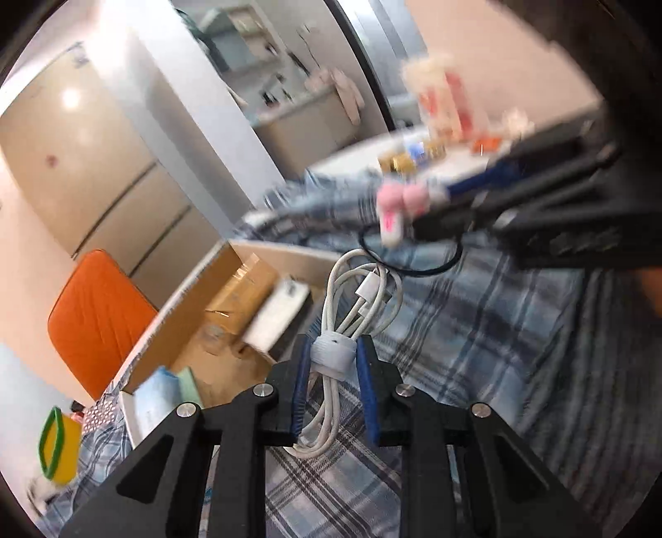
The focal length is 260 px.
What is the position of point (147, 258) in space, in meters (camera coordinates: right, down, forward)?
(-0.716, -0.071, 0.809)

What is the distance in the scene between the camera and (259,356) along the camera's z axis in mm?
210

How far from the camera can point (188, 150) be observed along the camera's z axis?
3.672ft

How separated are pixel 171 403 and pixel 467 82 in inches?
19.01

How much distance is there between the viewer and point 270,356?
0.441 ft

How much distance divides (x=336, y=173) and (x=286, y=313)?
327 millimetres

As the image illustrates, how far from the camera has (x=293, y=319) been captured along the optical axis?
0.142 metres

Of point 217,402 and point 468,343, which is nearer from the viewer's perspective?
point 468,343

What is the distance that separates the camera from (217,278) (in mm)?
286

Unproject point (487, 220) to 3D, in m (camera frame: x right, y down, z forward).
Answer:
(0.060, -0.021, 0.082)

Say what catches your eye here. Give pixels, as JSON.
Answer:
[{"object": "coiled white charging cable", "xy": [355, 306]}]

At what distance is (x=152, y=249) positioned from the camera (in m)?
0.822

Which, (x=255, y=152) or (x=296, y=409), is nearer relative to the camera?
(x=296, y=409)

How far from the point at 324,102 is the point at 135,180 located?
46.46 inches

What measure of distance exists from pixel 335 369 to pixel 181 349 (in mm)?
238

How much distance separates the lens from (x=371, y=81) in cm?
142.7

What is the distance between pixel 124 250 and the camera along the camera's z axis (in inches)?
28.87

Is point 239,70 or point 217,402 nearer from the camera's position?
point 217,402
